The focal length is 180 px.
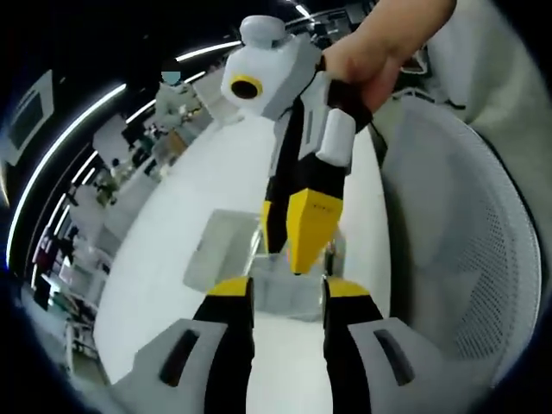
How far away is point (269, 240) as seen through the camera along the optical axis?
0.15 m

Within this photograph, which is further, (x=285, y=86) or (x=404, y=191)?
(x=404, y=191)

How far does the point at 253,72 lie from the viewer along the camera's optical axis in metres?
0.11

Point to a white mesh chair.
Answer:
(457, 259)

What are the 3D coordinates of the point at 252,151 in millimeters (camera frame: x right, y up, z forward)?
(-114, 178, 642)

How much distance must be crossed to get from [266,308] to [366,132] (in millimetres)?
473

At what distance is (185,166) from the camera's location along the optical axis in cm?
94.8

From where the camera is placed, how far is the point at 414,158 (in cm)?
22.8

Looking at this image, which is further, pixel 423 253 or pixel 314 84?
pixel 423 253

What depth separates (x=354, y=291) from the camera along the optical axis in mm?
85

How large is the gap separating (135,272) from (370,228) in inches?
30.11

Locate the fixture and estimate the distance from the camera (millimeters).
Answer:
[225, 250], 305 millimeters

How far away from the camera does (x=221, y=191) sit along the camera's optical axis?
0.55 metres

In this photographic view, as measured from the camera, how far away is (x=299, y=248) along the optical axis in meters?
0.10

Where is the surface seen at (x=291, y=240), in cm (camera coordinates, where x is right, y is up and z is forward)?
(0.5, -2.3, 10.7)

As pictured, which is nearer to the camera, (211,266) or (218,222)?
(211,266)

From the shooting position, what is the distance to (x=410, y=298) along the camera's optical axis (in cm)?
17.7

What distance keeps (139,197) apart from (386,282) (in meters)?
1.28

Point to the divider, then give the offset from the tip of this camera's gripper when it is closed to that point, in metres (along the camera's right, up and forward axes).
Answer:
(290, 297), offset (0.012, -0.097, 0.126)

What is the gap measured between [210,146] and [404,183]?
984mm
